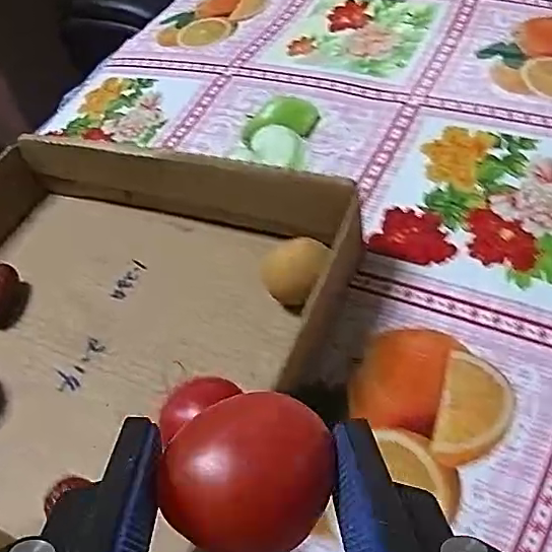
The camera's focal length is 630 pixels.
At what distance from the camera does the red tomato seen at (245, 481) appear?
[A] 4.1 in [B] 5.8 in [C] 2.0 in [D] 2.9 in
A
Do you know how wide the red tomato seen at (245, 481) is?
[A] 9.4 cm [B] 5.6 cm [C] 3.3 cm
C
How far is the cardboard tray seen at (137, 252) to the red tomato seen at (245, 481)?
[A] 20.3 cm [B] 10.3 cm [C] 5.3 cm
A
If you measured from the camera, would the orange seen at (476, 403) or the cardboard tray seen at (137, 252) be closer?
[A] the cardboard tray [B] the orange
B
